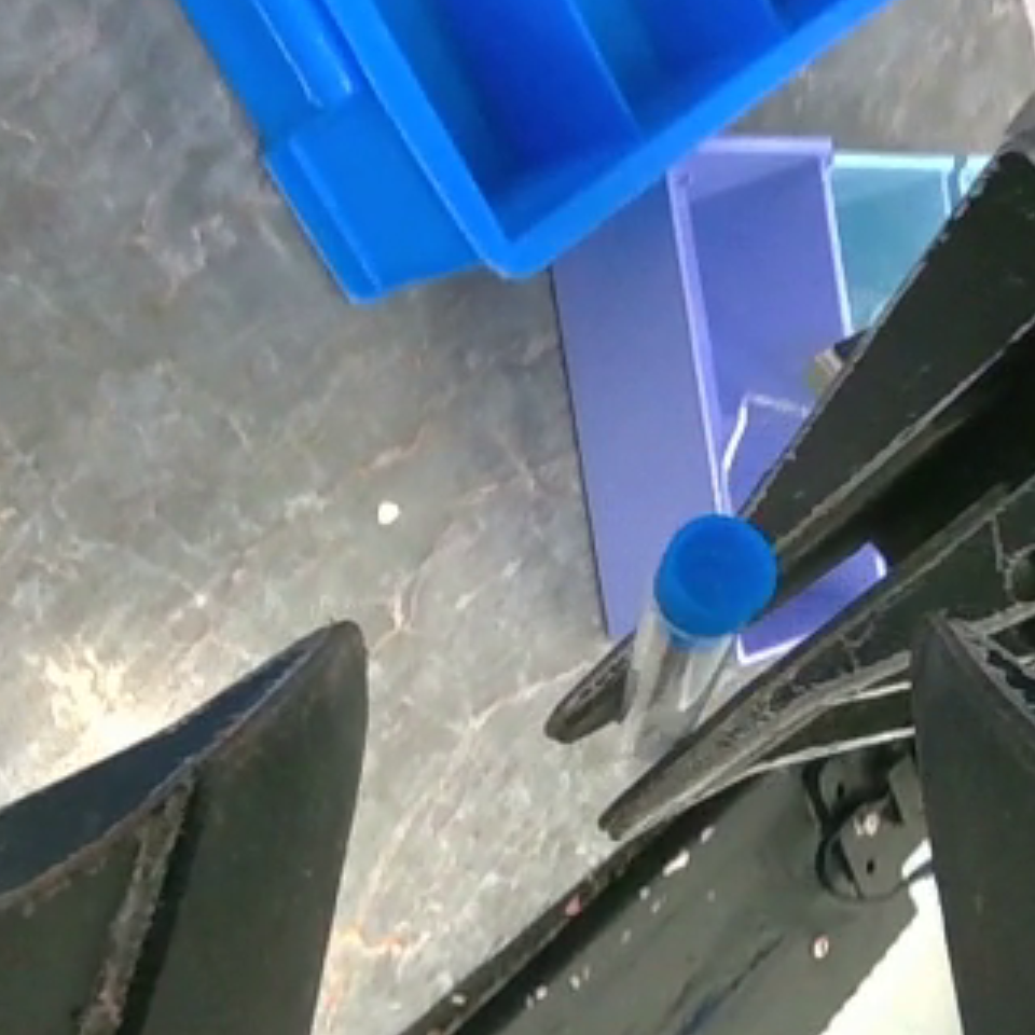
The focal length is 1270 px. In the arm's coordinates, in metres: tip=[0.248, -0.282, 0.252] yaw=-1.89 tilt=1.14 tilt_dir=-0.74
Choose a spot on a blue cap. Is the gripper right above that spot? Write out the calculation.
Blue cap: pixel (716, 577)
Spot straight below the gripper: (32, 626)
Error right in the picture ≈ 0.012 m
Error up in the picture ≈ 0.007 m
Picture right, in the arm's axes = (cos(yaw), sin(yaw)) = (cos(-1.89), sin(-1.89)) = (-0.314, -0.949)
Picture up, in the arm's axes = (-sin(yaw), cos(yaw)) = (0.949, -0.314)
Move = error right · picture right + error up · picture up = 0.012 · (-0.314, -0.949) + 0.007 · (0.949, -0.314) = (0.003, -0.014) m
Target = tip + move = (0.248, -0.282) + (0.003, -0.014) = (0.251, -0.296) m
Length of the move = √(0.003² + (-0.014)²) = 0.014 m
Lined up (within 0.02 m)? 0.014 < 0.02, so yes
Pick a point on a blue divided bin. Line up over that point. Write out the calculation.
Blue divided bin: pixel (464, 76)
Spot straight below the gripper: (32, 626)
Error right in the picture ≈ 0.123 m
Error up in the picture ≈ 0.181 m
Picture right, in the arm's axes = (cos(yaw), sin(yaw)) = (cos(-1.89), sin(-1.89)) = (-0.314, -0.949)
Picture up, in the arm's axes = (-sin(yaw), cos(yaw)) = (0.949, -0.314)
Move = error right · picture right + error up · picture up = 0.123 · (-0.314, -0.949) + 0.181 · (0.949, -0.314) = (0.133, -0.174) m
Target = tip + move = (0.248, -0.282) + (0.133, -0.174) = (0.381, -0.456) m
Length of the move = √(0.133² + (-0.174)²) = 0.219 m
Lined up before the move (within 0.02 m)? 0.219 ≥ 0.02, so no
